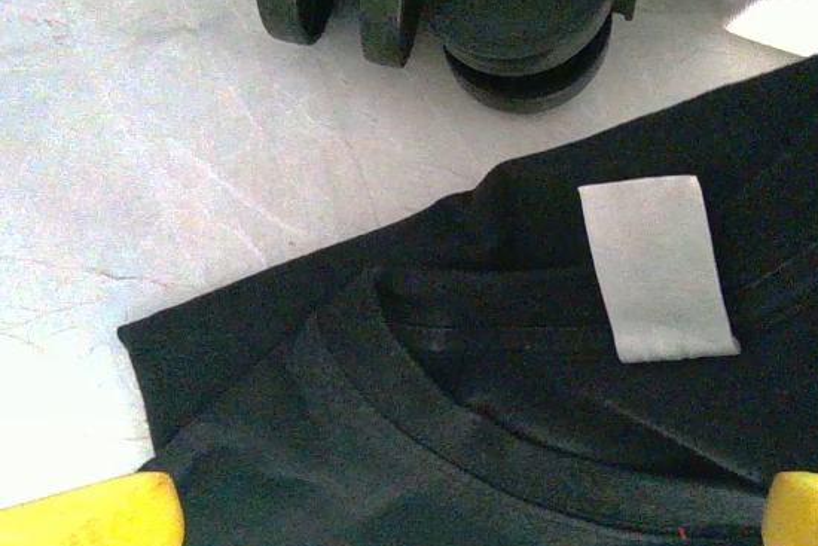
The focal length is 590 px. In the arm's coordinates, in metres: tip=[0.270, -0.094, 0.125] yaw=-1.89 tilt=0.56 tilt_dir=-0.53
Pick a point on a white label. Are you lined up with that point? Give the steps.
White label: pixel (655, 268)
Going straight down, the gripper lands at: (436, 431)
Offset right in the image ≈ 0.048 m
Offset up in the image ≈ 0.042 m
Image right, in the arm's axes = (cos(yaw), sin(yaw)) = (cos(-1.89), sin(-1.89)) = (-0.314, -0.949)
Image up, in the arm's axes = (-sin(yaw), cos(yaw)) = (0.949, -0.314)
Move = offset right × image right + offset up × image up = 0.048 × (-0.314, -0.949) + 0.042 × (0.949, -0.314) = (0.025, -0.059) m
Goal = tip + move = (0.270, -0.094) + (0.025, -0.059) = (0.295, -0.153) m
Distance to move = √(0.025² + (-0.059)²) = 0.064 m
Lined up (within 0.02 m)? 0.064 ≥ 0.02, so no
